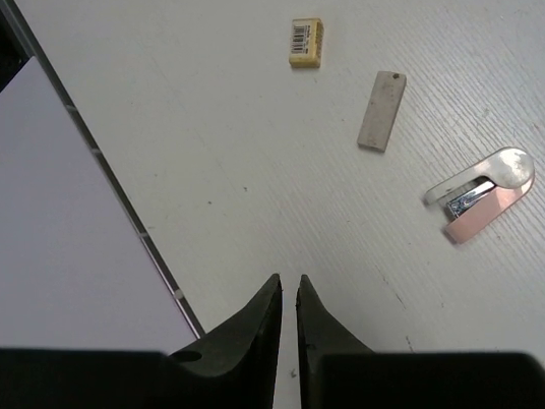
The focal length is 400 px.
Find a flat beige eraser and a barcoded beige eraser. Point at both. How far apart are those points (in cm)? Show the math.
Flat beige eraser: at (382, 110), depth ≈ 28.3 cm
Barcoded beige eraser: at (304, 42), depth ≈ 29.8 cm
Offset across the image ≈ 7.9 cm
Depth offset = 29.8 − 28.3 = 1.5 cm
Total distance = √(offset across the image² + depth offset²) = √(7.9² + 1.5²) = 8.0 cm
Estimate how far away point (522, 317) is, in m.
0.270
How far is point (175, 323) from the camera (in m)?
0.351
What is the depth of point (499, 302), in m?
0.274
